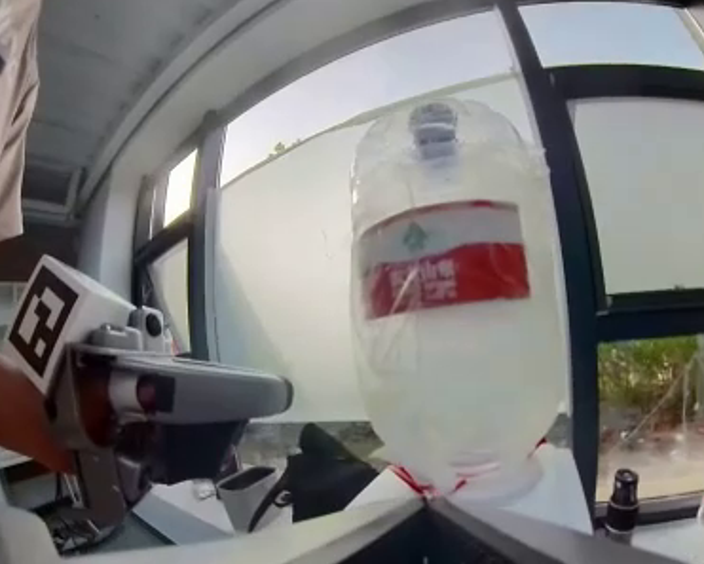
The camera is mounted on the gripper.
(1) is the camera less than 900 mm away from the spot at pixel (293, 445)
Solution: No
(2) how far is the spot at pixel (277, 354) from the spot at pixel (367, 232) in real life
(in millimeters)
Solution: 1073 mm
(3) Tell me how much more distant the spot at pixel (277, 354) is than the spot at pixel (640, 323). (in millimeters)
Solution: 746 mm
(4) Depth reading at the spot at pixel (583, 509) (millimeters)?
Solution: 176 mm
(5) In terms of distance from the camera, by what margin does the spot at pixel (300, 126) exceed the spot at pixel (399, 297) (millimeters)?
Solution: 1140 mm
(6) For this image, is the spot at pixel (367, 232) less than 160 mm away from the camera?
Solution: No
